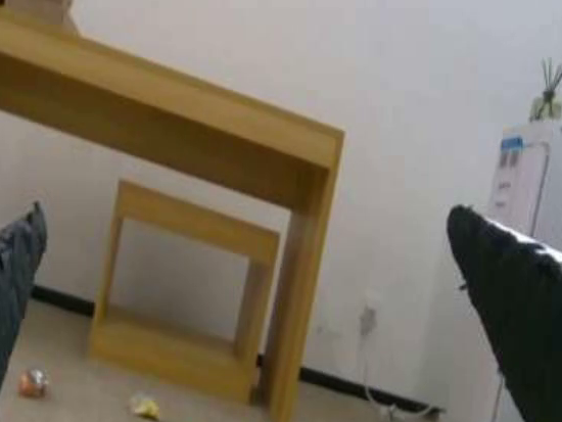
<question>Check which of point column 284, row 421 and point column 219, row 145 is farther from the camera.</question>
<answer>Point column 219, row 145.</answer>
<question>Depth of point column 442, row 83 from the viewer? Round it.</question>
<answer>About 2.5 meters.</answer>
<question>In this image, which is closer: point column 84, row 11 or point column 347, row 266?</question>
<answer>Point column 84, row 11.</answer>
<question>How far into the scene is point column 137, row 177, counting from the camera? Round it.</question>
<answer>About 2.2 meters.</answer>
